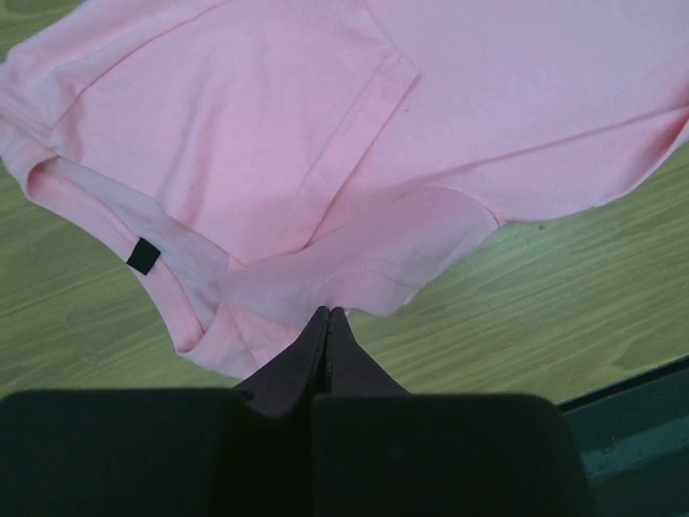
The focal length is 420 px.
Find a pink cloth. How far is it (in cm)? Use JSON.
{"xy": [312, 153], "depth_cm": 27.6}
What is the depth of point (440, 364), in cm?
31.4
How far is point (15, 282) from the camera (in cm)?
29.0
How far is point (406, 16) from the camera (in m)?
0.265
